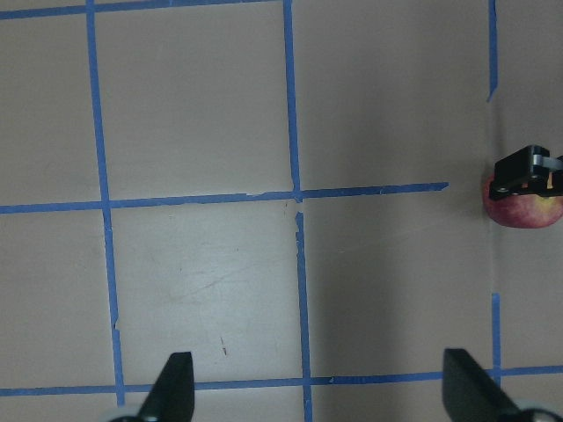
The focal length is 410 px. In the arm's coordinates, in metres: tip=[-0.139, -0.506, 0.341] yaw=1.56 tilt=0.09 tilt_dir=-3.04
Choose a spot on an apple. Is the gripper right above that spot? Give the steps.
Apple: at (521, 211)
Spot straight below the gripper: (299, 251)
Error right in the picture ≈ 0.237 m
Error up in the picture ≈ 0.047 m
Picture right, in the arm's axes = (cos(yaw), sin(yaw)) = (cos(1.56), sin(1.56)) = (0.011, 1.000)
Picture up, in the arm's axes = (-sin(yaw), cos(yaw)) = (-1.000, 0.011)
Move = error right * picture right + error up * picture up = 0.237 * (0.011, 1.000) + 0.047 * (-1.000, 0.011) = (-0.044, 0.238) m
Goal = tip + move = (-0.139, -0.506) + (-0.044, 0.238) = (-0.183, -0.268) m
Distance to move = sqrt((-0.044)^2 + 0.238^2) = 0.242 m
Lined up (within 0.02 m)? 0.242 >= 0.02, so no
